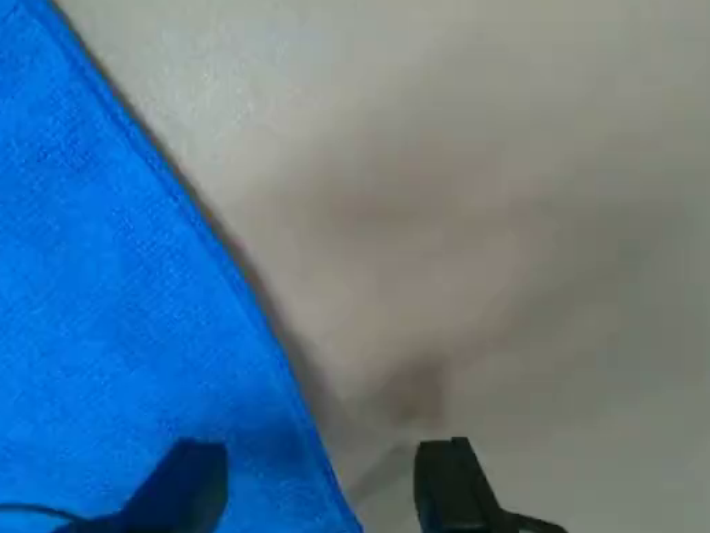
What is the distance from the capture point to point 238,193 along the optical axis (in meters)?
0.151

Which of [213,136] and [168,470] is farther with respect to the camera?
[213,136]

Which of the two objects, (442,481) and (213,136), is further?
(213,136)

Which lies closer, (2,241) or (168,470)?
(168,470)

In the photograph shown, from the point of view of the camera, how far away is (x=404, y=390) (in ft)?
0.539

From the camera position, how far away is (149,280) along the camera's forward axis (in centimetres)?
15.6

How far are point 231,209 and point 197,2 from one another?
0.177 ft

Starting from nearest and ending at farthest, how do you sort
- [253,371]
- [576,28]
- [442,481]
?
1. [442,481]
2. [576,28]
3. [253,371]

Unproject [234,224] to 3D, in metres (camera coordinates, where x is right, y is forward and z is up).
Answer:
(-0.035, 0.153, 0.012)

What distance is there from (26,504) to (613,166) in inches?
8.37

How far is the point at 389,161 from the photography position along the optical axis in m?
0.148

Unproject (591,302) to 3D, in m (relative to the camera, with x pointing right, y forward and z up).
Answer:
(0.070, 0.157, -0.011)

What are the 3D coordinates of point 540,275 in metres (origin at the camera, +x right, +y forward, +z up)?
(0.054, 0.155, -0.003)

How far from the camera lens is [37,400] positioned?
0.165 m

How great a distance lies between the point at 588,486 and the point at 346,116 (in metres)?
0.141

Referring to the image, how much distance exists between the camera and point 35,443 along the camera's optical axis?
0.168m

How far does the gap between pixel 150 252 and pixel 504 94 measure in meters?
0.108

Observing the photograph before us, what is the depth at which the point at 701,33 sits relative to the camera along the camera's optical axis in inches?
5.51

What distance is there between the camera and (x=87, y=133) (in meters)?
0.146

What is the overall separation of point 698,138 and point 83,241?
175 mm

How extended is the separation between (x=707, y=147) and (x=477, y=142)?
6.4cm

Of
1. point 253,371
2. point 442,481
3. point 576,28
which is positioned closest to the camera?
point 442,481

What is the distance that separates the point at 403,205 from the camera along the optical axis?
151 mm
